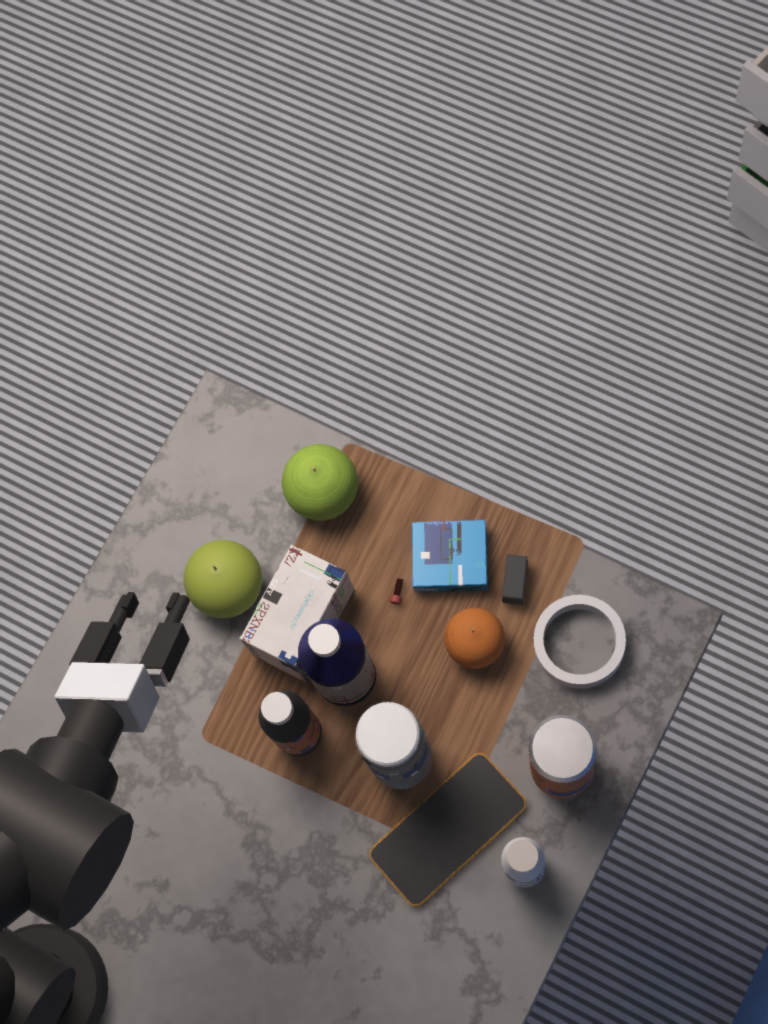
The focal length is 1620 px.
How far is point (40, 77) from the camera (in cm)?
303.1
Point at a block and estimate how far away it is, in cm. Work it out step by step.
Position in the image: (514, 579)
Endpoints: (512, 603), (517, 555)
Apparent span = √((517 - 512)² + (603 - 555)²) = 48 px
Physical span ≈ 5.2 cm
Distance from the camera = focal length × physical span / apparent span = 1620 × 5.2 / 48 = 175.5 cm
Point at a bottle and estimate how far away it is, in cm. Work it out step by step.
Position in the image: (290, 723)
Endpoints: (272, 740), (307, 706)
Apparent span = √((307 - 272)² + (740 - 706)²) = 49 px
Physical span ≈ 4.9 cm
Distance from the camera = focal length × physical span / apparent span = 1620 × 4.9 / 49 = 162.0 cm
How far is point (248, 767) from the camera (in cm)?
171.5
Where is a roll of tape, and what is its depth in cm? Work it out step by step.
Position in the image: (582, 605)
Endpoints: (580, 595), (580, 688)
Apparent span = 688 - 595 = 93 px
Physical span ≈ 9.9 cm
Distance from the camera = focal length × physical span / apparent span = 1620 × 9.9 / 93 = 172.5 cm
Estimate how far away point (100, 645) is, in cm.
139.0
